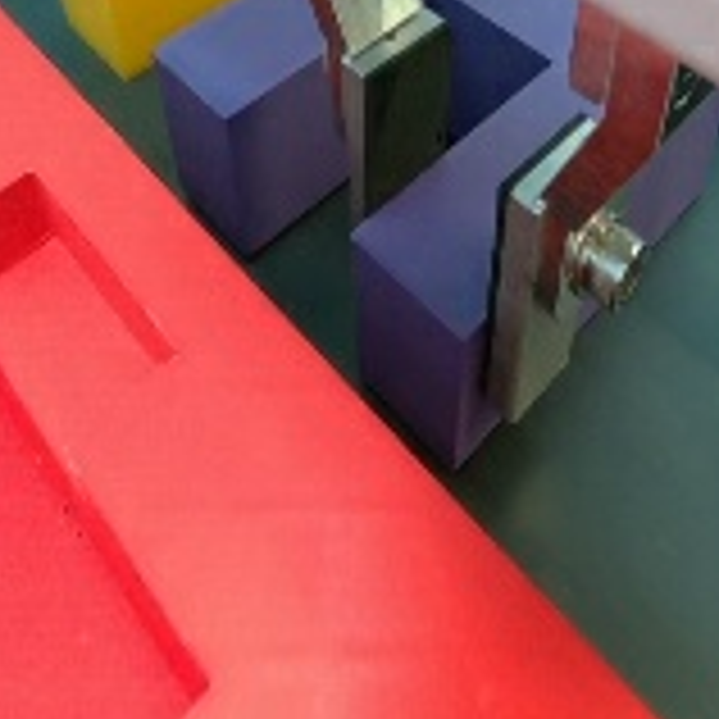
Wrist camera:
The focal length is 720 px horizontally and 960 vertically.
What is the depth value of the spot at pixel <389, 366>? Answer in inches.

Approx. 6.2 inches

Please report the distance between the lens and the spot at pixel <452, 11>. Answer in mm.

Approx. 202 millimetres

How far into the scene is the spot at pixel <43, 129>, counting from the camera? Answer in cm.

Approx. 12.2 centimetres

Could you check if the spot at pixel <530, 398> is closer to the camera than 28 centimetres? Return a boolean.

True

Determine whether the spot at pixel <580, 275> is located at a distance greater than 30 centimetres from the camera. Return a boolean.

False

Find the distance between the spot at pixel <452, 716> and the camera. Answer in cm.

Approx. 6.8 centimetres

